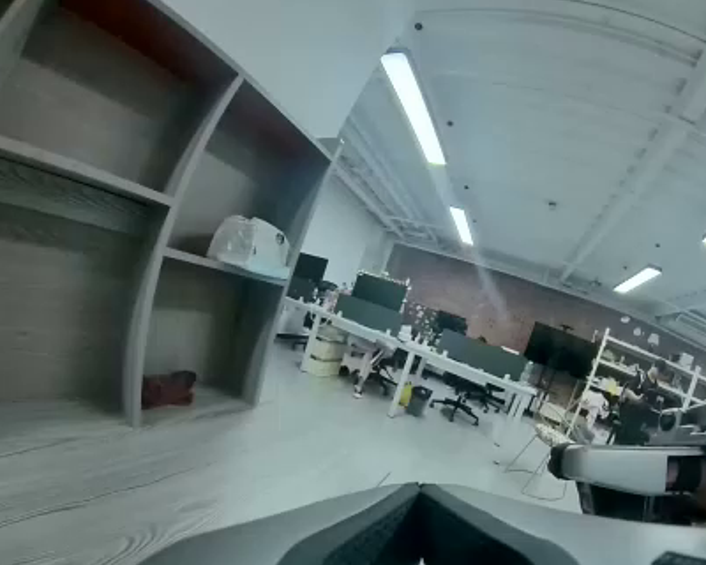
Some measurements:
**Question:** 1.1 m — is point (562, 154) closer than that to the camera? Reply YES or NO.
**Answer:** NO

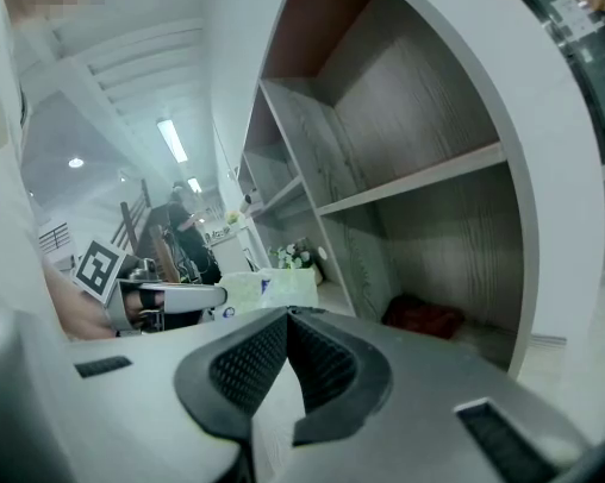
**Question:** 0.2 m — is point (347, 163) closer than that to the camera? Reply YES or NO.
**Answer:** NO

